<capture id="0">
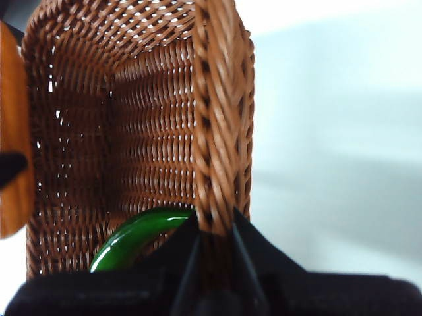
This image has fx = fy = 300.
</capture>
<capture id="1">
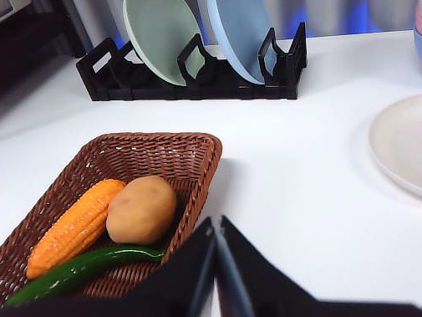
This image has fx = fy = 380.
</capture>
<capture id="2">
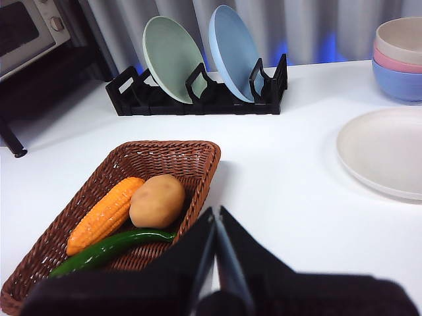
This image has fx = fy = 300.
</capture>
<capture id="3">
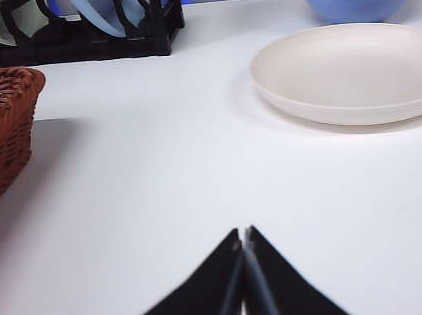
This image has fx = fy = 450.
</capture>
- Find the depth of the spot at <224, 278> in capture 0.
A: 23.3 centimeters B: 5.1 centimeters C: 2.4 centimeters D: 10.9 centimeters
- D
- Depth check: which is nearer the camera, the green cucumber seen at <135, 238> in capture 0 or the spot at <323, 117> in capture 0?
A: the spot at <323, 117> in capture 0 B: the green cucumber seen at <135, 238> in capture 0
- B
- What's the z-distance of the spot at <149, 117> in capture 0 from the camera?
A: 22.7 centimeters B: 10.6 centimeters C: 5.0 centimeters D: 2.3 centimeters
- A
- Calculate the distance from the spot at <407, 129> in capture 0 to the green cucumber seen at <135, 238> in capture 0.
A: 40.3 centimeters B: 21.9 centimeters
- B
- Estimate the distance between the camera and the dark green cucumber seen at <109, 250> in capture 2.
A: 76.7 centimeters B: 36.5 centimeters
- B
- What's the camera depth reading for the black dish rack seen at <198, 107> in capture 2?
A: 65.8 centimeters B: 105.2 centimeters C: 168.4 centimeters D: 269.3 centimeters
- A
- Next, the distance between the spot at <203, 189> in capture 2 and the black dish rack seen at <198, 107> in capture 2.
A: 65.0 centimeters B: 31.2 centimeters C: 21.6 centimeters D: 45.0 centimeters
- B
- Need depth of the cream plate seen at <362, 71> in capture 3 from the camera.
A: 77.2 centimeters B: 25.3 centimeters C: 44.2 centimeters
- C
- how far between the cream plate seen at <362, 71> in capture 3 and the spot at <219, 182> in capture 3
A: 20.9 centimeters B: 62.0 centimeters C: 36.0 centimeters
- A
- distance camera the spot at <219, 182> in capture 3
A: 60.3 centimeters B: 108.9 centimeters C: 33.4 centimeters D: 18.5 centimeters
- C
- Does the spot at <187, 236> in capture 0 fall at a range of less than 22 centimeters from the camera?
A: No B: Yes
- B
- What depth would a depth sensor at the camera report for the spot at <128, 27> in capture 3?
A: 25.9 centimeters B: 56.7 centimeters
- B
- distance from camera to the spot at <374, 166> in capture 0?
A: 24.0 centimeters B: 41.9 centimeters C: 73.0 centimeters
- A
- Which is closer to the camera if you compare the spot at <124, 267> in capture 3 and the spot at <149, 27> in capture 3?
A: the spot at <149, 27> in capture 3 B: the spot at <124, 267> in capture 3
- B
